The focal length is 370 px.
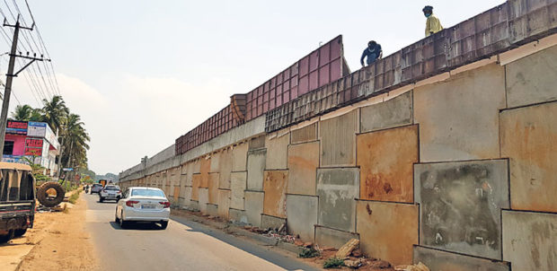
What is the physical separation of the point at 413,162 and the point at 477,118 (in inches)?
66.9

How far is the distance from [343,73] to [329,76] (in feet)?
2.54

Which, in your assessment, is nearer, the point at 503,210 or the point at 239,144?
the point at 503,210

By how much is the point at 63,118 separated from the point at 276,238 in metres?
59.7

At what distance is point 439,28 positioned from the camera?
898 cm

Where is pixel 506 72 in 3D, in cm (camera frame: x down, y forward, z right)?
(-107, 625, 384)

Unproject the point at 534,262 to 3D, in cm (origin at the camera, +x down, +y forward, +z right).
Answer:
(191, 558, 385)

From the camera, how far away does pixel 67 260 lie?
26.6ft

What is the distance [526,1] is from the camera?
6.02 m

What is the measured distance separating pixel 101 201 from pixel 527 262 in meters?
35.9

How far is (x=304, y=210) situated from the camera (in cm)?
1204

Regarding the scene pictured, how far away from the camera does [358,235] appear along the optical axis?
9.34m

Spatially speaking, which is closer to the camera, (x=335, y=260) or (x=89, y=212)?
(x=335, y=260)

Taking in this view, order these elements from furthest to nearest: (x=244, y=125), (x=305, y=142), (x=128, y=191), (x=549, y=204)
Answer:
1. (x=244, y=125)
2. (x=128, y=191)
3. (x=305, y=142)
4. (x=549, y=204)

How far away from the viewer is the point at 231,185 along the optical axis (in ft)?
61.8

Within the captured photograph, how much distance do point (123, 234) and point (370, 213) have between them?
8511mm

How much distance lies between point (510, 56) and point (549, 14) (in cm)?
81

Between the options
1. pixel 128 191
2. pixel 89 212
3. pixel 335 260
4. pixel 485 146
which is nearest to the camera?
pixel 485 146

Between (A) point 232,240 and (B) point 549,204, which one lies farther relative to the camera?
(A) point 232,240

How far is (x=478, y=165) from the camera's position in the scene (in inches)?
257

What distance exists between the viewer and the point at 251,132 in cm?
1728

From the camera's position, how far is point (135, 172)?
67562mm

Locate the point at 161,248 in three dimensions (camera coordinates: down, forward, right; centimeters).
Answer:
(308, 1013, -320)
